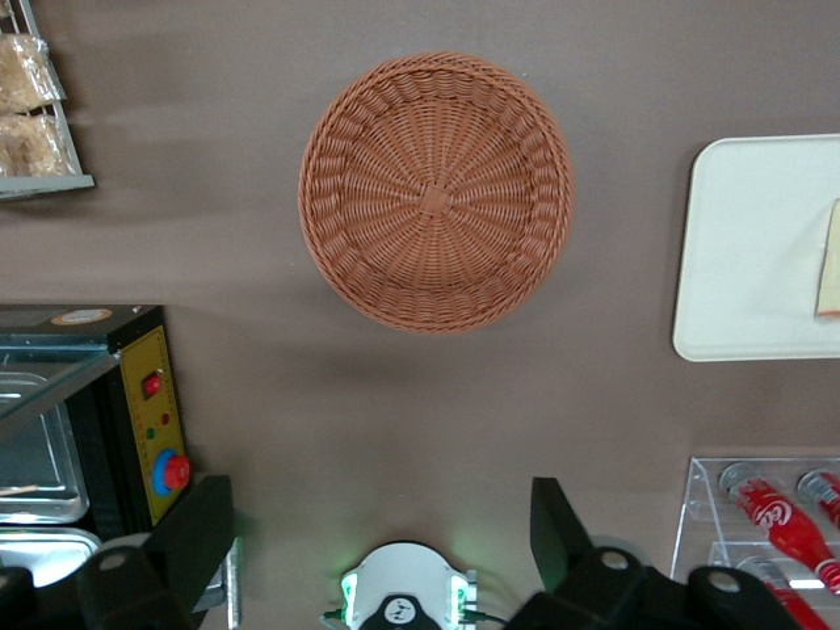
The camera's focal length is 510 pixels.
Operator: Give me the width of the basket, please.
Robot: About 288 mm
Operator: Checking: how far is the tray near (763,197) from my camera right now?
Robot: About 580 mm
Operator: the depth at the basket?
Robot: About 579 mm
